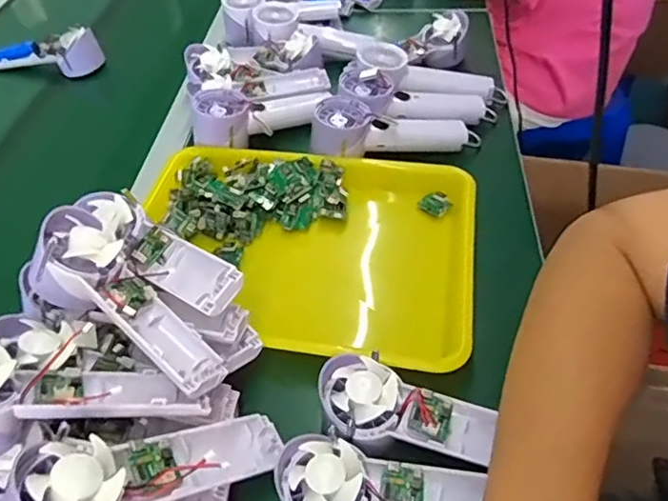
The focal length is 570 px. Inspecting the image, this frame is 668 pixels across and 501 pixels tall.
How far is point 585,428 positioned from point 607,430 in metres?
0.01

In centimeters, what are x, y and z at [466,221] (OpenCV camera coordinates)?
(13.2, -2.9, 56.7)

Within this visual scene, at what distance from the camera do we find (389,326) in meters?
0.52

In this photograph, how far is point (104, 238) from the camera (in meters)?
0.43

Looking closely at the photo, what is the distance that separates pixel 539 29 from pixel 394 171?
56.6 centimetres

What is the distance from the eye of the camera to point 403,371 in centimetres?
43.6

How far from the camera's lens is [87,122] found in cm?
83.6

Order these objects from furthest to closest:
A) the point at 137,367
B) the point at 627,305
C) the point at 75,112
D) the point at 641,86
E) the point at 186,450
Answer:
the point at 641,86 → the point at 75,112 → the point at 137,367 → the point at 186,450 → the point at 627,305

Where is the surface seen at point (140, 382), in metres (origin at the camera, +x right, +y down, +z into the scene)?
(-0.133, 0.091, 0.390)

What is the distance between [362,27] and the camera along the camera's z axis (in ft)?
2.98

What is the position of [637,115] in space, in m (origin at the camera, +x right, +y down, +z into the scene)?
(0.849, -0.377, 1.593)

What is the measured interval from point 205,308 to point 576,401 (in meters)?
0.25

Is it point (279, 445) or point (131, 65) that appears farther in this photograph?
point (131, 65)

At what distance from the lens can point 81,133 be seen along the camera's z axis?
2.757 ft

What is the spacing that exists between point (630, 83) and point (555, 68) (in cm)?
69.4

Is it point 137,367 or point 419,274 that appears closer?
point 137,367

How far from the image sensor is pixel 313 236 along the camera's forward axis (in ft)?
1.89

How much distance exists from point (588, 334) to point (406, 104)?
0.41 meters

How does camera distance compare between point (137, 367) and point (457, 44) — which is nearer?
point (137, 367)

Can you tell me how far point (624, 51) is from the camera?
3.285ft

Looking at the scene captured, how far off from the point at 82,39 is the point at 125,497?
677mm

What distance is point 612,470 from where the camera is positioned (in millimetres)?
889

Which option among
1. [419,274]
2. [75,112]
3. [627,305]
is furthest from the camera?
[75,112]
